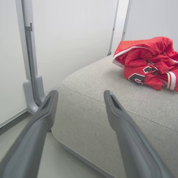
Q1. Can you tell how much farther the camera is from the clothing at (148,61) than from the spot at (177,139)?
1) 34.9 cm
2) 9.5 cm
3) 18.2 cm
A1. 2

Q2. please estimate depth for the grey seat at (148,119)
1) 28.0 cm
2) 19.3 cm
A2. 1

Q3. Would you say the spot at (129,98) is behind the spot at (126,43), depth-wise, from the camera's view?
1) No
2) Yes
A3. 1

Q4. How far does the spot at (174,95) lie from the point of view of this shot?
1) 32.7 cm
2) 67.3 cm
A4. 1

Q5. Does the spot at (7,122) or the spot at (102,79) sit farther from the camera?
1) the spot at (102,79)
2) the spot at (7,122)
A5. 2

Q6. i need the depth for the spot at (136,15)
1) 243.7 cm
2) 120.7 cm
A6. 2

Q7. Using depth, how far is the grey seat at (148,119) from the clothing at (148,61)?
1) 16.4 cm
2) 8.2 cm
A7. 1

